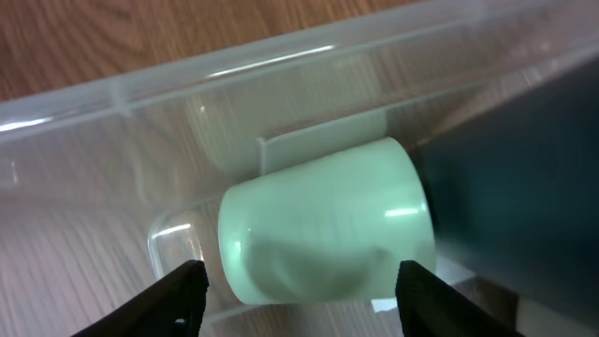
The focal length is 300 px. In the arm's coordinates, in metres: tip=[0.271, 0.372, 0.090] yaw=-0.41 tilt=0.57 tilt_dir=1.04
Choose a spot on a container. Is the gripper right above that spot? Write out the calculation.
Container: at (129, 146)
Going straight down, the gripper lands at: (290, 262)
Offset right in the image ≈ -0.100 m
Offset up in the image ≈ 0.060 m
Image right, in the arm's axes = (cos(yaw), sin(yaw)) = (cos(-0.41), sin(-0.41)) = (0.917, -0.399)
Image up, in the arm's axes = (-sin(yaw), cos(yaw)) = (0.399, 0.917)
Move = offset right * image right + offset up * image up = -0.100 * (0.917, -0.399) + 0.060 * (0.399, 0.917) = (-0.068, 0.095) m
Goal = tip + move = (0.271, 0.372) + (-0.068, 0.095) = (0.203, 0.467) m
Length of the move = sqrt((-0.068)^2 + 0.095^2) = 0.117 m
Lined up (within 0.02 m)? 0.117 >= 0.02, so no
